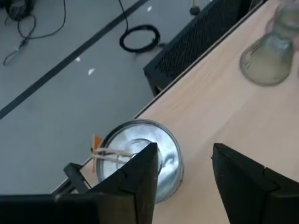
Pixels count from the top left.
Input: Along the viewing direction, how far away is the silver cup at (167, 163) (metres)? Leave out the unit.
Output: 0.170
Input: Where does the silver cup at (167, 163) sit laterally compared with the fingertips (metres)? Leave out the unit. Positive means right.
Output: -0.008
